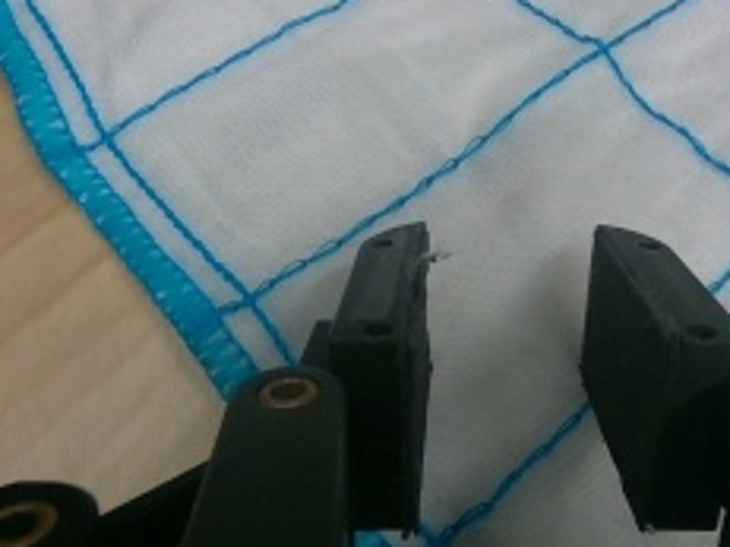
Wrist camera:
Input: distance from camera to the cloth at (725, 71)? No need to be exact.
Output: 130 millimeters
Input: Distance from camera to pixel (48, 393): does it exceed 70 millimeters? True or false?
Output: true
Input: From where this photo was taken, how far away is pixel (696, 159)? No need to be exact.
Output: 123 millimeters
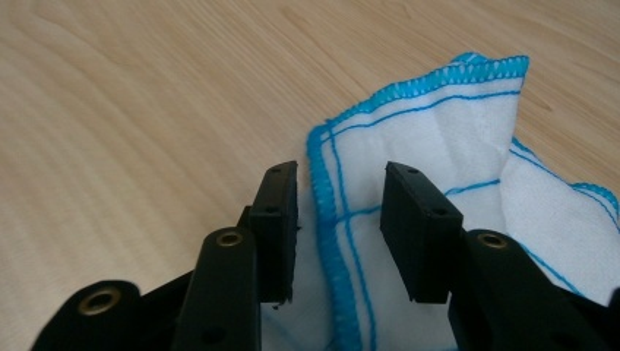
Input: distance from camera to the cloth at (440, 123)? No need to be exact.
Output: 127 millimeters
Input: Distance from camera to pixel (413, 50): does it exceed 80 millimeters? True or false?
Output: true
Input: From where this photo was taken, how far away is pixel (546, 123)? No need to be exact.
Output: 157 millimeters
